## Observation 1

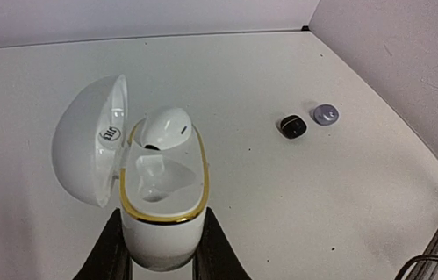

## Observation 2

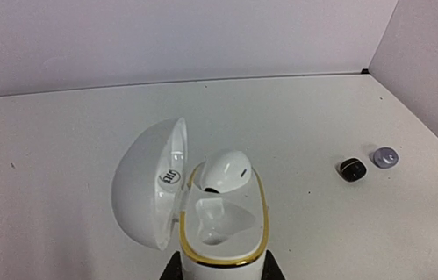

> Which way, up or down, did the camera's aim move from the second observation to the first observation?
down
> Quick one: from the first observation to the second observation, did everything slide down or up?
down
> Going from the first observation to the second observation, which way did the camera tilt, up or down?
up
